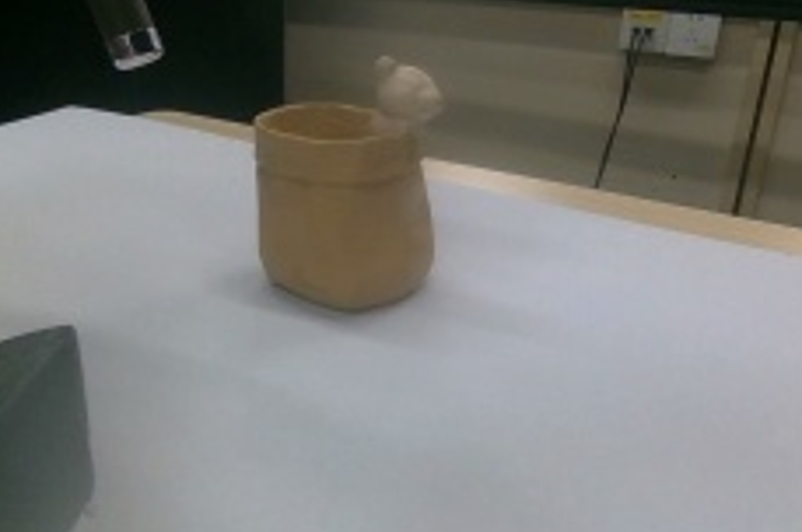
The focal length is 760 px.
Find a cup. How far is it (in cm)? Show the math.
Pixel: (344, 204)
Edge pixels: (257, 185), (425, 185)
Apparent span = 425 − 257 = 168 px
True span ≈ 7.5 cm
Distance from the camera = focal length × true span ÷ apparent span = 760 × 7.5 ÷ 168 = 33.9 cm
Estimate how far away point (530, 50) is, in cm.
150.8
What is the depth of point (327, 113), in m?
0.377
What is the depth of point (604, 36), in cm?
142.6
